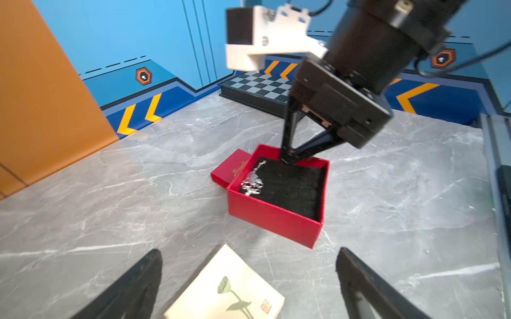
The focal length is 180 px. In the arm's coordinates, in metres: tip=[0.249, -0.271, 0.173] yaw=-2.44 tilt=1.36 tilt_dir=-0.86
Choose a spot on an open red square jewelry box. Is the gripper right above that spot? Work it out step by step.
Open red square jewelry box: pixel (276, 221)
Going straight down, the gripper lands: below the image
Error right in the image ≈ 0.020 m
Error up in the image ≈ 0.046 m
Image right, in the arm's axes = (cos(yaw), sin(yaw)) = (cos(-2.44), sin(-2.44)) = (-0.764, -0.645)
Image up, in the arm's axes = (-sin(yaw), cos(yaw)) = (0.645, -0.764)
Move = error right × image right + error up × image up = 0.020 × (-0.764, -0.645) + 0.046 × (0.645, -0.764) = (0.014, -0.048) m
New position = tip + move = (0.249, -0.271) + (0.014, -0.048) = (0.263, -0.319) m
Length of the move = √(0.014² + (-0.048)²) = 0.050 m
Lined up (within 0.02 m)? 0.050 ≥ 0.02, so no
